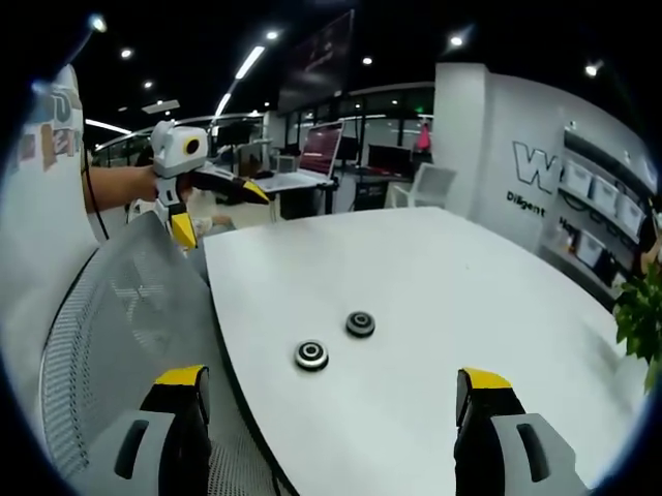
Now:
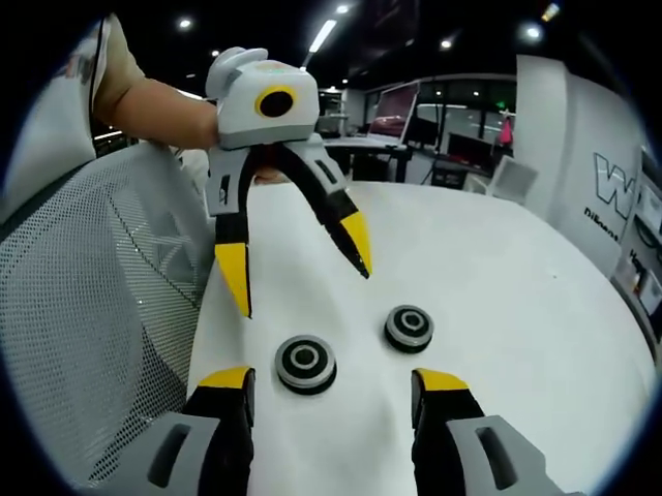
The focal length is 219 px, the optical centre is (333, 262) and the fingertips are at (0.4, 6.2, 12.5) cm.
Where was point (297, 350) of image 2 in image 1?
[306, 347]
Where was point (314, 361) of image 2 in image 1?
[316, 351]
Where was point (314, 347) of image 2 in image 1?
[315, 345]
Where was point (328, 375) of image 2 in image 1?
[326, 356]
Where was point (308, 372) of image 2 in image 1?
[313, 358]
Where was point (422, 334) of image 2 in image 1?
[368, 325]
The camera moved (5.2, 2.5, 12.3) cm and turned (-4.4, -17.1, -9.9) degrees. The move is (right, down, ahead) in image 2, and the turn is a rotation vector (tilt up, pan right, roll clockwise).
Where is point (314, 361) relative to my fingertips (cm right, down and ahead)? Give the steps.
In image 1: (316, 351)
Lens distortion: small
Without the rotation = (316, 351) rotated by (4.4, 17.1, 9.9) degrees = (368, 334)
Disparity in x = 368 - 314 = 54 px
Pixels from centre = 368 - 333 = 35 px
Depth = (focal length · move right - pixels from centre · move ahead) / disparity = (219 · 5.2 - 35 · 12.3) / 54 = (1138.8 - 430.5) / 54 = 708.3 / 54 = 13.1 cm
Right of the camera ≈ -1.2 cm
Down from the camera ≈ 6.4 cm
From the fingertips = (right, down, depth) - fingertips = (-1.2, 6.4, 13.1) - (0.4, 6.2, 12.5) = (-1.6, 0.2, 0.6) cm
If I closed now, would that point be between the fingertips? maybe
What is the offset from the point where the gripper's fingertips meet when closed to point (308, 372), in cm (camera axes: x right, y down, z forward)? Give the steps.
In image 1: (313, 358)
Lens distortion: small
Without the rotation = (313, 358) rotated by (4.4, 17.1, 9.9) degrees = (364, 340)
Disparity in x = 364 - 308 = 56 px
Pixels from centre = 364 - 333 = 31 px
Depth = (focal length · move right - pixels from centre · move ahead) / disparity = (219 · 5.2 - 31 · 12.3) / 56 = (1138.8 - 381.3) / 56 = 757.5 / 56 = 13.5 cm
Right of the camera ≈ -1.7 cm
Down from the camera ≈ 7.5 cm
From the fingertips = (right, down, depth) - fingertips = (-1.7, 7.5, 13.5) - (0.4, 6.2, 12.5) = (-2.1, 1.3, 1.0) cm
If I closed now, would that point be between the fingertips? maybe
